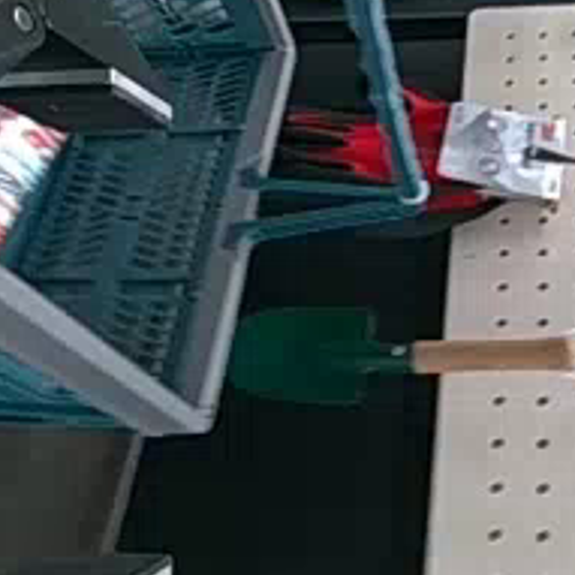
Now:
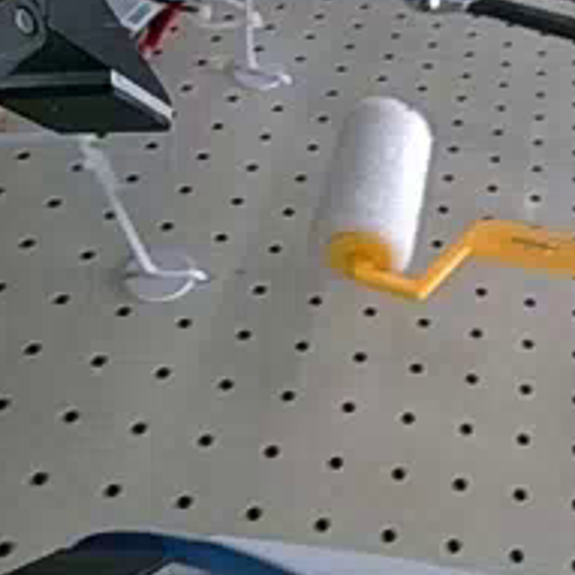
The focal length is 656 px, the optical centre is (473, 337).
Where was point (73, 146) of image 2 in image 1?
[530, 303]
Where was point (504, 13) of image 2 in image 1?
out of view
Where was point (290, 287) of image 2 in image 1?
out of view
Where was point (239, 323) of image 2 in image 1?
out of view
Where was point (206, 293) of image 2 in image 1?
out of view
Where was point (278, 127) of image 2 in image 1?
out of view
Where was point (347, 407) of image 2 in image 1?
out of view
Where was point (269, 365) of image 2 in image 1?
out of view
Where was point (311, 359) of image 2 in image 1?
out of view
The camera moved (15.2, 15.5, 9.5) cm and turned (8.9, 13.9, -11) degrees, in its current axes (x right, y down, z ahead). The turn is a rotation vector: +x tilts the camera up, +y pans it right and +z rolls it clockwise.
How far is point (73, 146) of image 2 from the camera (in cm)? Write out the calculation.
Match in image 1: (530, 303)
Lens distortion: small
With the camera's turn undone = (530, 303) rotated by (-8.9, -13.9, 11) degrees = (366, 401)
Parallax in x = 366 - 73 = 293 px
Pixels from centre = 366 - 473 = -107 px
Depth = (focal length × move right - pixels from centre × move ahead) / parallax = (656 × 15.2 - (-107) × 9.5) / 293 = (9971.2 - (-1016.5)) / 293 = 10987.7 / 293 = 37.5 cm
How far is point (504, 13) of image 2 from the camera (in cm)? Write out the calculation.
Match in image 1: out of view, so can't triangulate
Estimated depth ≈ 38.2 cm
